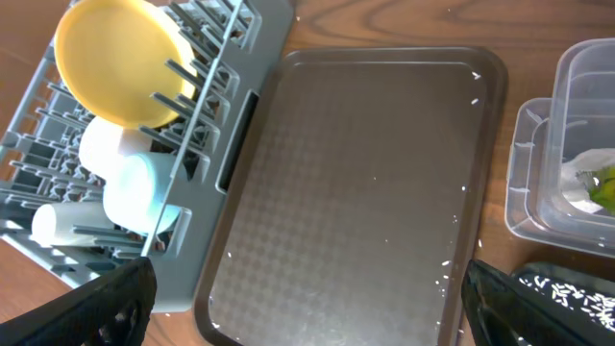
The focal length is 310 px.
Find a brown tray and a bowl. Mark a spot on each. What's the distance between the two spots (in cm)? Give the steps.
Brown tray: at (349, 219), depth ≈ 35.8 cm
Bowl: at (118, 37), depth ≈ 43.2 cm
Difference in the image plane ≈ 39.4 cm
Depth difference = 43.2 - 35.8 = 7.4 cm
Distance = √(difference in the image plane² + depth difference²) = √(39.4² + 7.4²) = 40.1 cm
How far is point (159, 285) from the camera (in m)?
0.37
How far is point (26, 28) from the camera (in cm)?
72.9
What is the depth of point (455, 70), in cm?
35.3
